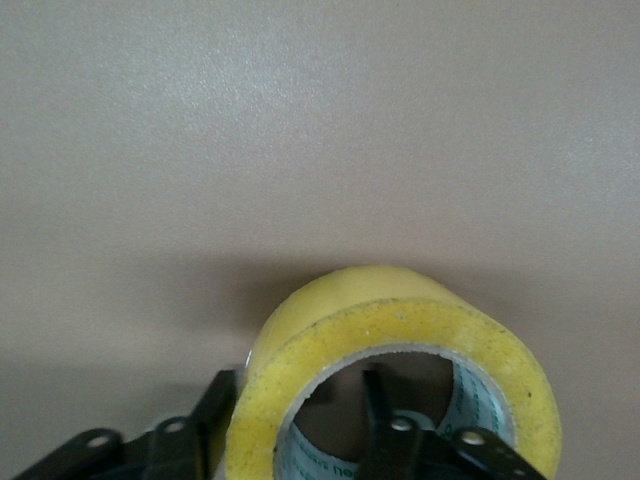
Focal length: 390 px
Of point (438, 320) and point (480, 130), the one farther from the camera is point (480, 130).
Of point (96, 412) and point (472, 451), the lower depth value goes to point (472, 451).
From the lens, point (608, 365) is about 16.9 centimeters away.
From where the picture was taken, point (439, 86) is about 14.6 centimeters away.
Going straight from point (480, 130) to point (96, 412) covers 18.9 centimeters.
